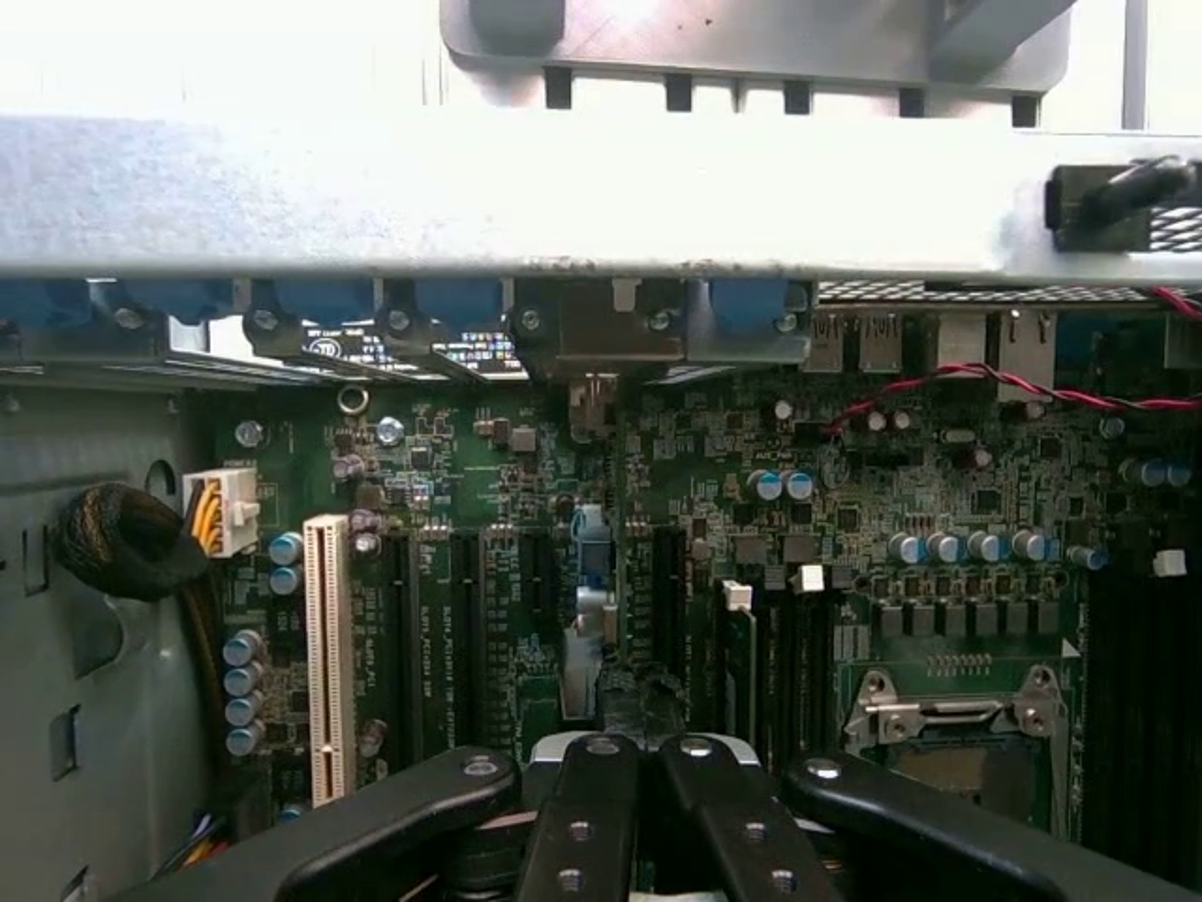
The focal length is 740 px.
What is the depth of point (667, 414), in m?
0.228
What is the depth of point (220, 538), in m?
0.200
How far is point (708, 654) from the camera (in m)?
0.231
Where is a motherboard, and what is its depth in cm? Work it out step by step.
Location: (832, 568)
Opposite edges: (249, 552), (1095, 581)
Apparent size = sqrt((1095 - 249)^2 + (581 - 552)^2) = 846 px
Physical size: about 26.9 cm
Depth = focal length * physical size / apparent size = 740 * 26.9 / 846 = 23.5 cm
